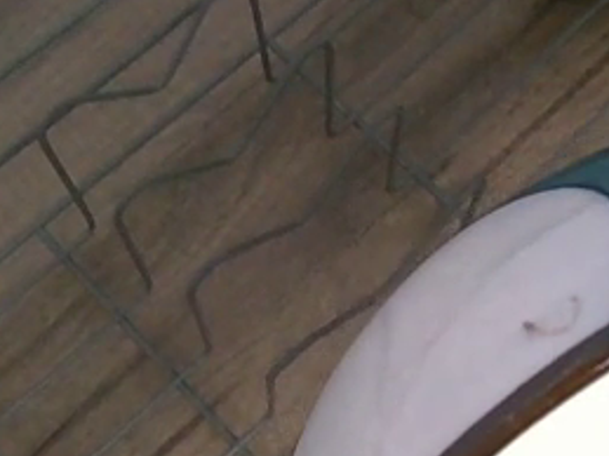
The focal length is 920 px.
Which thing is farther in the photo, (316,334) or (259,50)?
(259,50)

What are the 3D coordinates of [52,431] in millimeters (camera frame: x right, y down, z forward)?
(-88, 71, 315)

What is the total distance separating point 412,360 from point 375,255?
0.258 metres

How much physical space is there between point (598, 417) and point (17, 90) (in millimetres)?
312

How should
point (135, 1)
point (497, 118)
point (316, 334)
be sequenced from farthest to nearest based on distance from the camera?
point (135, 1) > point (497, 118) > point (316, 334)

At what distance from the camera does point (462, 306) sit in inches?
3.10

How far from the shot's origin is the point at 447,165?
34.6cm

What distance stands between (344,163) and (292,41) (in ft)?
0.185

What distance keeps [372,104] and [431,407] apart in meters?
0.293

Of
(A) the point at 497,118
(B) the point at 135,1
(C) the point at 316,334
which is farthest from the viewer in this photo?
(B) the point at 135,1

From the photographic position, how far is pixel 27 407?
31.8 centimetres

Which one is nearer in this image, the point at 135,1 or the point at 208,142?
the point at 208,142

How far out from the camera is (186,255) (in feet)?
1.104

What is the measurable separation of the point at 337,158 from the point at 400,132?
0.026 metres

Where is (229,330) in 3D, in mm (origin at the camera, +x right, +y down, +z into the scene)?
(-27, 37, 326)

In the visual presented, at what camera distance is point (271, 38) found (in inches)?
14.35

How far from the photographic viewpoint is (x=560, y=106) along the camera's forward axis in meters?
0.353

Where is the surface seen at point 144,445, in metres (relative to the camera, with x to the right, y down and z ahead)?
(-0.055, 0.075, 0.312)

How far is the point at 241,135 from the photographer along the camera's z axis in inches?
13.89

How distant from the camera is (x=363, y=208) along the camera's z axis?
1.120 ft

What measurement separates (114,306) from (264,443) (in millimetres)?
72

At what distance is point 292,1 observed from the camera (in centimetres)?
37.4

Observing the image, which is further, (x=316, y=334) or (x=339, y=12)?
(x=339, y=12)
